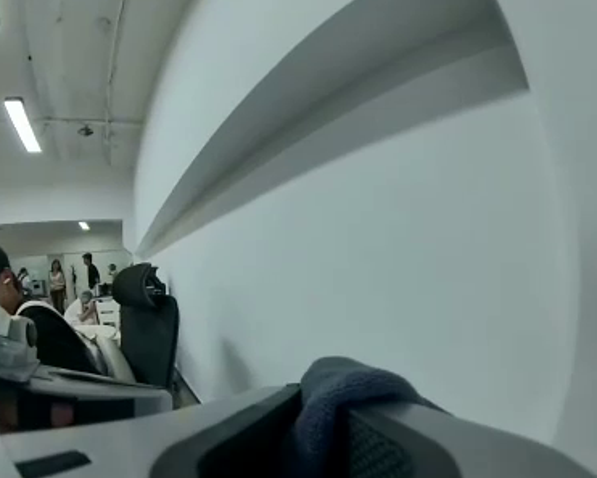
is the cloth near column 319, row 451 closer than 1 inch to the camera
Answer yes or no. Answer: No.
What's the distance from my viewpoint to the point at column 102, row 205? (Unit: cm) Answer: 377.8 centimeters.
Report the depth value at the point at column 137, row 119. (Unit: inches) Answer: 113.6 inches.
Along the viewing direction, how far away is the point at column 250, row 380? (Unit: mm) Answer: 899 millimeters.
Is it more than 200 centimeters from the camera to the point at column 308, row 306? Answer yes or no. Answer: No.
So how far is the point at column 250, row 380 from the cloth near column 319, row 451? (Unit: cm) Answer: 98.5 centimeters.
